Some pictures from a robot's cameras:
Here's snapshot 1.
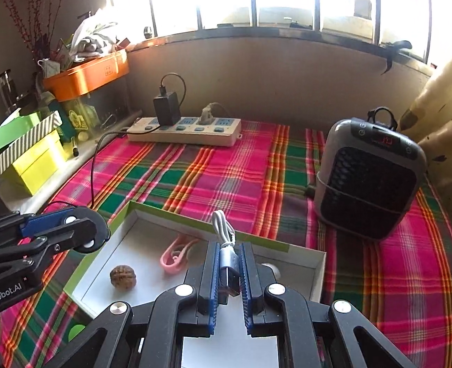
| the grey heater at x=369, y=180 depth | 0.179 m. |
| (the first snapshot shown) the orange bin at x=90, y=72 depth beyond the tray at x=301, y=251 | 0.197 m. |
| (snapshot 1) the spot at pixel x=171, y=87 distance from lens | 0.541 m. |
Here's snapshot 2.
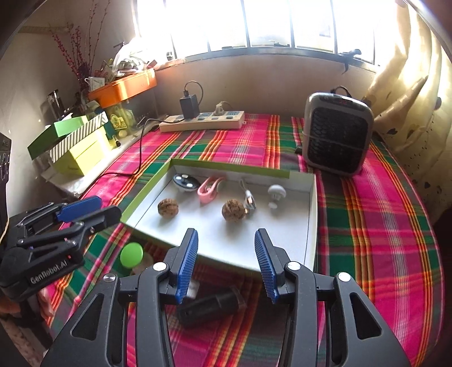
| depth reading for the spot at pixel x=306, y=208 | 0.220 m. |
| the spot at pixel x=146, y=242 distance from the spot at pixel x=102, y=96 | 0.568 m. |
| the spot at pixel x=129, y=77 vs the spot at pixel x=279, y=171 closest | The spot at pixel x=279, y=171. |
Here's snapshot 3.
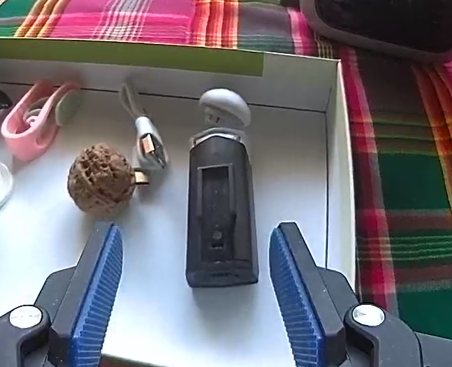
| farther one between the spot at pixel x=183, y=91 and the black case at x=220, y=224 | The spot at pixel x=183, y=91. |
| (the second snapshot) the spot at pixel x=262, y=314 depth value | 0.138 m. |
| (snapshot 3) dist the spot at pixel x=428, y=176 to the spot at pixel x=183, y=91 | 0.135 m. |
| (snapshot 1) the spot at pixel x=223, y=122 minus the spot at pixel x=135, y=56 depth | -0.084 m. |
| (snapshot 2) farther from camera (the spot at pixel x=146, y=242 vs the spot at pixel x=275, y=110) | The spot at pixel x=275, y=110. |
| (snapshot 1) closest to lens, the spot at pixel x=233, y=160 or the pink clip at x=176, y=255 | The pink clip at x=176, y=255. |
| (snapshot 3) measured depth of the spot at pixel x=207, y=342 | 0.154 m. |
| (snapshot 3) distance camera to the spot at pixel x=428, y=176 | 0.202 m. |
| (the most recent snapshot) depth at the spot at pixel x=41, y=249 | 0.174 m. |
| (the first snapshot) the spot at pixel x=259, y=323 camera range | 0.060 m. |
